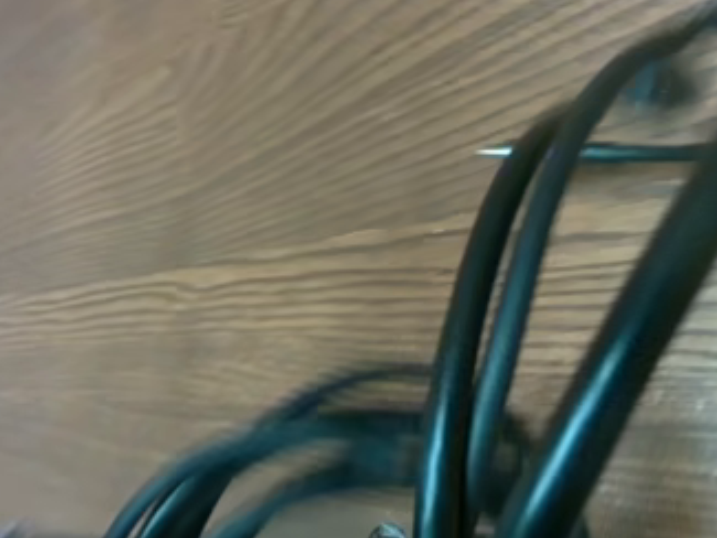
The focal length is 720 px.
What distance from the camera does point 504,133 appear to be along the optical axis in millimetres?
256

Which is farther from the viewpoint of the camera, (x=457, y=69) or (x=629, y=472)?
(x=457, y=69)

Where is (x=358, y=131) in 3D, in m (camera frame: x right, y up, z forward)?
(0.001, 0.059, 0.311)

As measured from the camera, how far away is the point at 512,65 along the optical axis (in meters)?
0.258

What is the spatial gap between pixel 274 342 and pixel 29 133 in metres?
0.335

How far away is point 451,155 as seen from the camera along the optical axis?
27.3cm

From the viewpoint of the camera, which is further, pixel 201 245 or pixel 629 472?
pixel 201 245

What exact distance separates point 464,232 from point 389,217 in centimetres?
4.0

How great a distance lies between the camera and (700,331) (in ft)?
0.648

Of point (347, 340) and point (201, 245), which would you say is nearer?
point (347, 340)

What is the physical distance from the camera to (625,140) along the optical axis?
22.2 centimetres

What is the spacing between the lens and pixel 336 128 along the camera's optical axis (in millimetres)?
322

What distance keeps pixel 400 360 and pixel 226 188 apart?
0.148m

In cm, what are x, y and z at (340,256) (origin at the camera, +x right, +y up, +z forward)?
(-0.6, 0.5, 31.0)

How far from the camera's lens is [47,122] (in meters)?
0.545

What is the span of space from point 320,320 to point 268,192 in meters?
0.074

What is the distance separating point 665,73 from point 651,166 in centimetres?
2.9

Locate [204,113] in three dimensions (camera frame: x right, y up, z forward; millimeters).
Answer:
(-80, 82, 400)

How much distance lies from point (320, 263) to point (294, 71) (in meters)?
0.096

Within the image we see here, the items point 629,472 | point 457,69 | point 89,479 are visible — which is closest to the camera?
point 629,472

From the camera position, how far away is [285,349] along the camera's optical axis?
32.9 cm

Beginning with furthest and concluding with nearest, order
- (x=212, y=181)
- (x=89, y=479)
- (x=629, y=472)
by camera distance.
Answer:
(x=89, y=479) > (x=212, y=181) > (x=629, y=472)

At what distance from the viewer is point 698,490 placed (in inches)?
7.55
